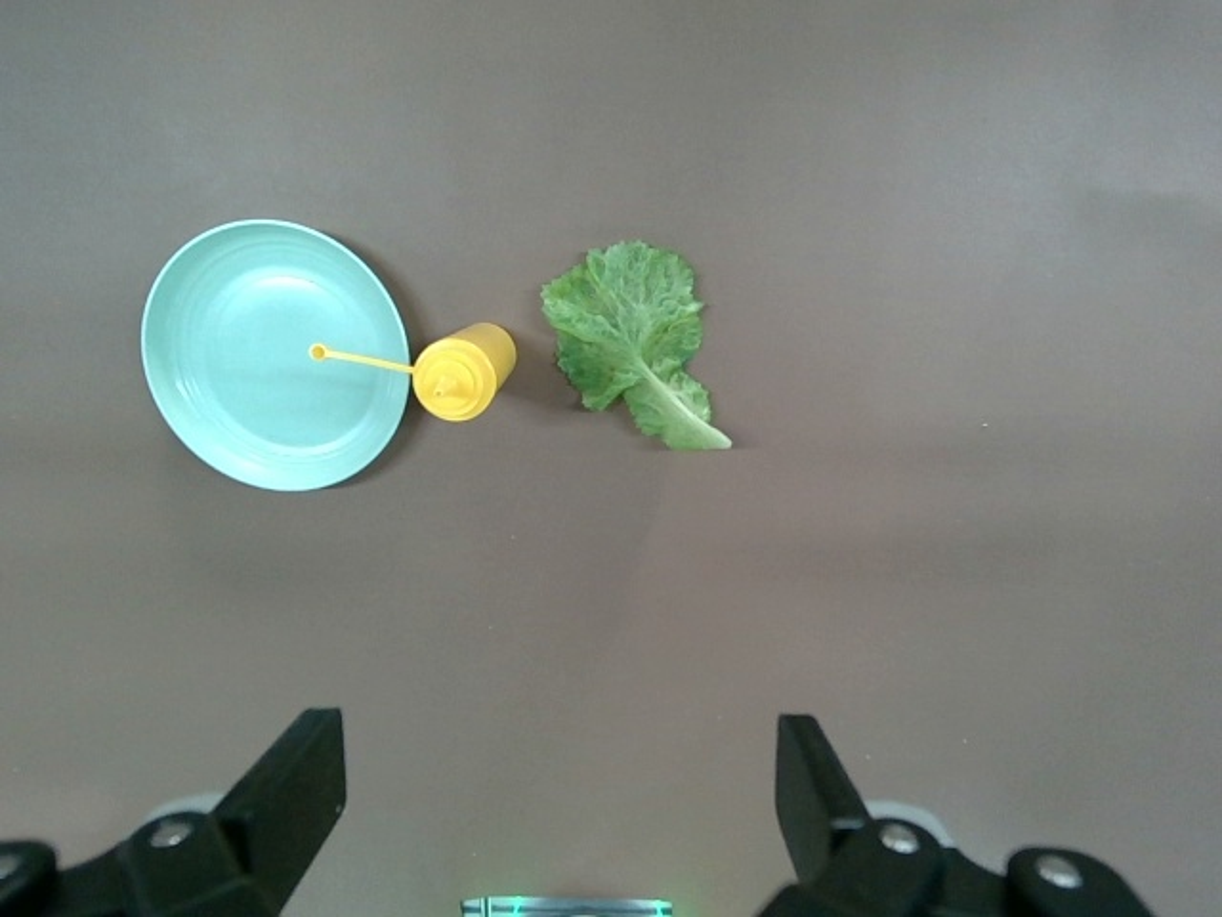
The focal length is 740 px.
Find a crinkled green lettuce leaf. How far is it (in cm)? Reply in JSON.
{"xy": [631, 339], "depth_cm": 53.6}
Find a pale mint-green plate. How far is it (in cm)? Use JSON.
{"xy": [273, 354], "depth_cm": 55.9}
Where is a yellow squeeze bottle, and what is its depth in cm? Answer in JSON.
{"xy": [461, 369], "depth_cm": 41.4}
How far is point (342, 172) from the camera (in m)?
0.53
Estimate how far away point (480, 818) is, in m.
0.66
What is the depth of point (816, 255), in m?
0.54
